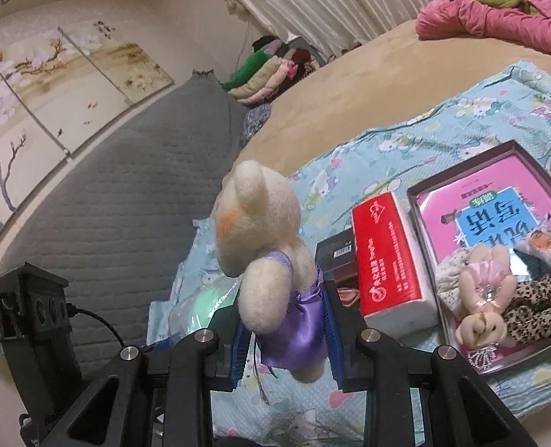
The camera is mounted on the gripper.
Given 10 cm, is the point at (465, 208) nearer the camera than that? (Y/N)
N.
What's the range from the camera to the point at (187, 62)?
199.2 cm.
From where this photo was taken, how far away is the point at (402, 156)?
48.8 cm.
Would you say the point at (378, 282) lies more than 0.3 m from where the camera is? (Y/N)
N.
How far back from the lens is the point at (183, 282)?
72.3 cm.
